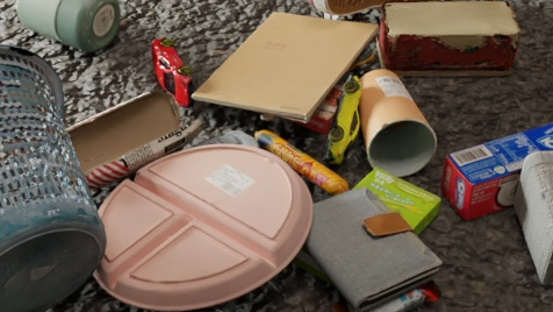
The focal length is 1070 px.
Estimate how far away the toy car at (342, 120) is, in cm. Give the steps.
Edges: (358, 77), (330, 165)
Real span across the view ≈ 10.4 cm
Apparent span = √((358 - 330)² + (165 - 77)²) = 92 px
Depth = focal length · real span / apparent span = 1070 · 10.4 / 92 = 121.0 cm
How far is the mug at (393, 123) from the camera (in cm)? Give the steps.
Edges: (362, 76), (421, 169)
Real span across the view ≈ 12.5 cm
Apparent span = √((421 - 362)² + (169 - 76)²) = 110 px
Depth = focal length · real span / apparent span = 1070 · 12.5 / 110 = 121.6 cm
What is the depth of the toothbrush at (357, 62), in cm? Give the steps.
Edges: (262, 114), (376, 42)
Real span across the view ≈ 15.8 cm
Apparent span = √((376 - 262)² + (114 - 42)²) = 135 px
Depth = focal length · real span / apparent span = 1070 · 15.8 / 135 = 125.2 cm
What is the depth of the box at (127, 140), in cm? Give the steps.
Edges: (85, 178), (202, 119)
Real span across the view ≈ 14.1 cm
Apparent span = √((202 - 85)² + (178 - 119)²) = 131 px
Depth = focal length · real span / apparent span = 1070 · 14.1 / 131 = 115.2 cm
